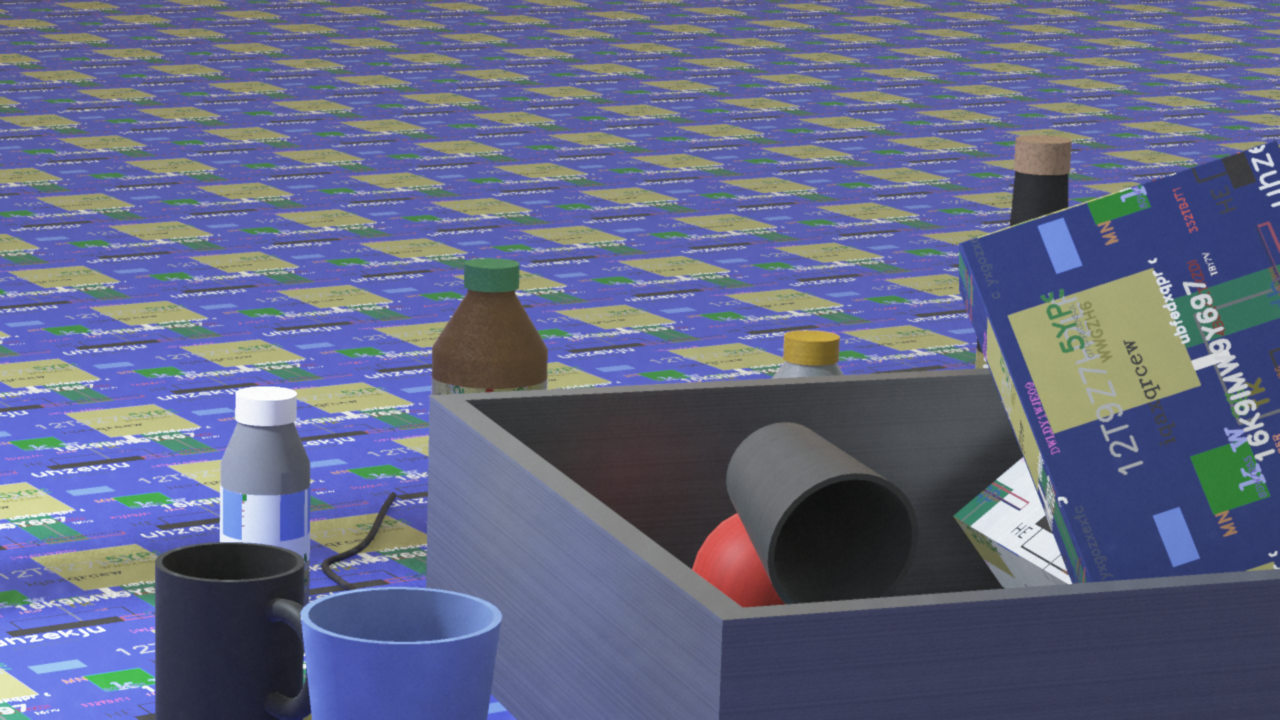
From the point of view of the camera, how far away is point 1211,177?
1578 mm

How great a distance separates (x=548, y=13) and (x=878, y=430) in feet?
8.88

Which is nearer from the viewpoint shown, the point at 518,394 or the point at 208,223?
the point at 518,394

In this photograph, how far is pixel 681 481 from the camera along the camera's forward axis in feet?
5.69

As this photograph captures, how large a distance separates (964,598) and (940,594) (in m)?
0.01

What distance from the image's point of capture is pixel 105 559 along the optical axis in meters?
1.83

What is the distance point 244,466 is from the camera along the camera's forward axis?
1.70 meters

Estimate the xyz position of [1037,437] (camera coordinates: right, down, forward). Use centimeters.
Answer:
(17.8, 3.5, 153.8)

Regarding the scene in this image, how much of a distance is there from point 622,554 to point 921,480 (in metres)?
0.38

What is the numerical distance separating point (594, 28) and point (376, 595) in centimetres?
290.6

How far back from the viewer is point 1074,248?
1.57 metres

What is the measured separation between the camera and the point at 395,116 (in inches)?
136.64

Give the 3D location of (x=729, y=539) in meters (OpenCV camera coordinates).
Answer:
(0.043, 0.086, 1.638)

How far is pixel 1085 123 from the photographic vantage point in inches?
140.69

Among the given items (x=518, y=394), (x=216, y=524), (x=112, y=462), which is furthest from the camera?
(x=112, y=462)

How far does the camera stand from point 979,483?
1.79 m

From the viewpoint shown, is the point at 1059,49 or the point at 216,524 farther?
the point at 1059,49

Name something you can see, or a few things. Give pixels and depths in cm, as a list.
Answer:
- box (1145, 368): 154.6 cm
- cup (829, 526): 157.6 cm
